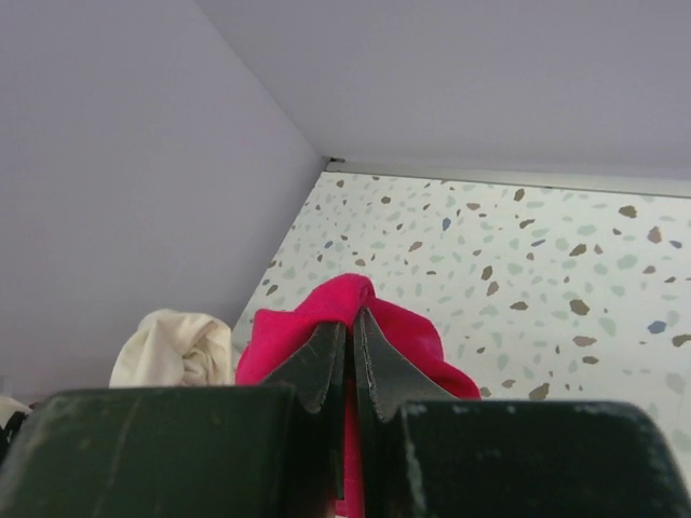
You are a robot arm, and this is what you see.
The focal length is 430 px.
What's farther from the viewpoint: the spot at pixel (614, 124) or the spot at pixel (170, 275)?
spot at pixel (170, 275)
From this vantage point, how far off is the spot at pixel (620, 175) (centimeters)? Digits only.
49.9
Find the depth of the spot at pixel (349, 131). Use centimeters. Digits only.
70.8
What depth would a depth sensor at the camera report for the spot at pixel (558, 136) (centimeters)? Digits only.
50.3
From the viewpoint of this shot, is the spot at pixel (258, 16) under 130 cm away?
Yes.
